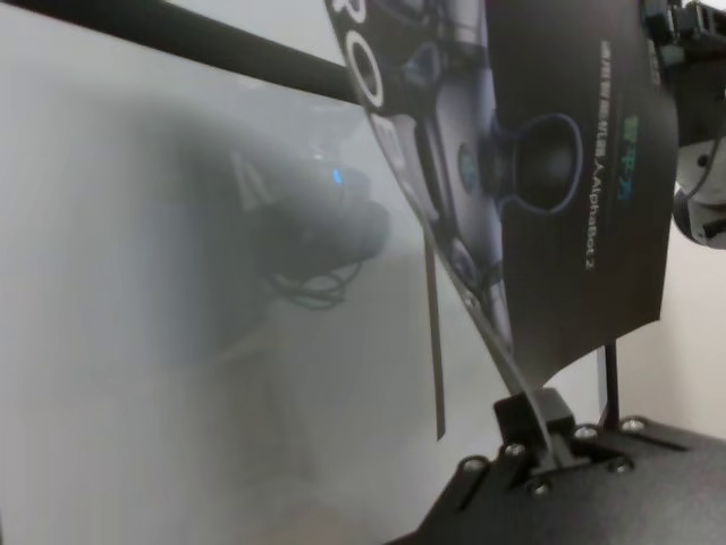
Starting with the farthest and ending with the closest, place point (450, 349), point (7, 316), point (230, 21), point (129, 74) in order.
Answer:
point (450, 349)
point (230, 21)
point (129, 74)
point (7, 316)

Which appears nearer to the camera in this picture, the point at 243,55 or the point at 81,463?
the point at 81,463

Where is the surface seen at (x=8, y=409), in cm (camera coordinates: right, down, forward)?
(-8.0, 2.7, 15.2)

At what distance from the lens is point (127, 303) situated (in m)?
0.184

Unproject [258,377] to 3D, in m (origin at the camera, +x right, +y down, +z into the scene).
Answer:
(-0.040, 0.032, 0.239)

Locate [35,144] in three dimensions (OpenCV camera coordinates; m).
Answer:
(-0.078, -0.033, 0.159)

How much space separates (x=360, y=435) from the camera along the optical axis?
0.314m

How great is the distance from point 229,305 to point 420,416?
18.9 centimetres

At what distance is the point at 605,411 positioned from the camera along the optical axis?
128.2 cm

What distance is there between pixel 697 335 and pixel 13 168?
130.2 cm

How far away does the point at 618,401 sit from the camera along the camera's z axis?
132.3 centimetres

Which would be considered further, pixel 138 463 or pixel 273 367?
pixel 273 367

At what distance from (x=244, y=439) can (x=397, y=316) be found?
0.468 ft

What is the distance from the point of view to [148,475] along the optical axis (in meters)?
0.190

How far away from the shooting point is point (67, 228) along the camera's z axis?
16.7 cm

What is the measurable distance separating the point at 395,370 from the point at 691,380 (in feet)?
3.628

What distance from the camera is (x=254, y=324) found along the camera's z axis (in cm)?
23.7

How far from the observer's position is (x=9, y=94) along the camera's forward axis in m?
0.153

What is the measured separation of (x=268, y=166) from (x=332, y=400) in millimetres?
104

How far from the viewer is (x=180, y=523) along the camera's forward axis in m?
0.201

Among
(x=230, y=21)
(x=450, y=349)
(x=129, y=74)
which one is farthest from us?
(x=450, y=349)

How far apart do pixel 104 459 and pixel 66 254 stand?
0.053 meters

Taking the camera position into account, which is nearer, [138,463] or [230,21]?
[138,463]
